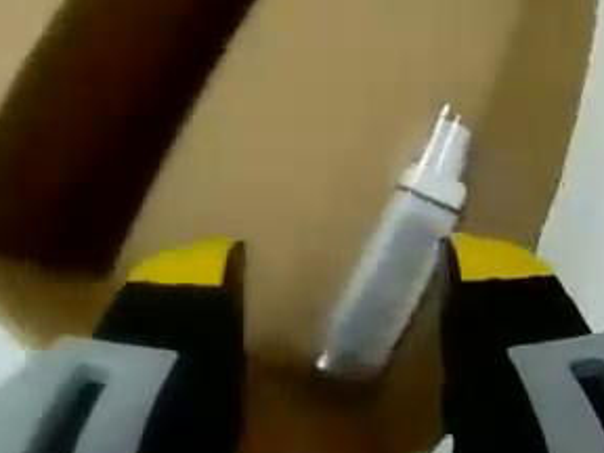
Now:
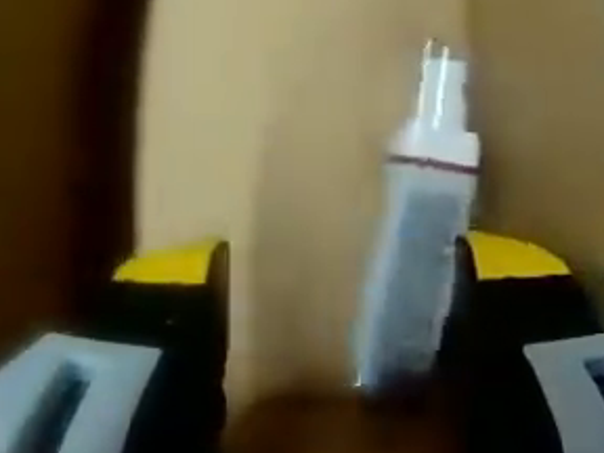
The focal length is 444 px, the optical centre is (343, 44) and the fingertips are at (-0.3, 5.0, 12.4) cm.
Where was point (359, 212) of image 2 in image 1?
[357, 223]
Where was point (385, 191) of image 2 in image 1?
[383, 211]
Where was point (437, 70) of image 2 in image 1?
[447, 129]
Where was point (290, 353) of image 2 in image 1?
[264, 319]
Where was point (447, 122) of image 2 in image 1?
[446, 171]
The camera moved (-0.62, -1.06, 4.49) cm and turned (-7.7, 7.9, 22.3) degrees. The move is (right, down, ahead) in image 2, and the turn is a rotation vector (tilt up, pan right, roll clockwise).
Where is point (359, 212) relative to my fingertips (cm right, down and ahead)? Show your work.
Match in image 1: (357, 223)
Lens distortion: small
With the camera's turn undone = (357, 223) rotated by (7.7, -7.9, -22.3) degrees = (351, 151)
Disparity in y = 151 - 212 = -61 px
Pixels from centre = 151 - 44 = 107 px
Depth = (focal length × move down - pixels from centre × move ahead) / disparity = (444 × (-1.06) - 107 × 4.49) / (-61) = (-470.64 - 480.43) / (-61) = -951.07 / (-61) = 15.6 cm
Right of the camera ≈ 0.6 cm
Down from the camera ≈ 6.2 cm
Offset = (right, down, depth) - fingertips = (0.6, 6.2, 15.6) - (-0.3, 5.0, 12.4) = (0.9, 1.2, 3.2) cm
Is that point where the fingertips would close? no
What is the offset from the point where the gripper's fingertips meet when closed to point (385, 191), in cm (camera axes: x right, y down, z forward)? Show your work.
Match in image 1: (383, 211)
Lens distortion: small
With the camera's turn undone = (383, 211) rotated by (7.7, -7.9, -22.3) degrees = (369, 131)
Disparity in y = 131 - 191 = -60 px
Pixels from centre = 131 - 44 = 87 px
Depth = (focal length × move down - pixels from centre × move ahead) / disparity = (444 × (-1.06) - 87 × 4.49) / (-60) = (-470.64 - 390.63) / (-60) = -861.27 / (-60) = 14.4 cm
Right of the camera ≈ 1.4 cm
Down from the camera ≈ 5.0 cm
Offset = (right, down, depth) - fingertips = (1.4, 5.0, 14.4) - (-0.3, 5.0, 12.4) = (1.7, 0.0, 2.0) cm
Is that point where the fingertips would close? no
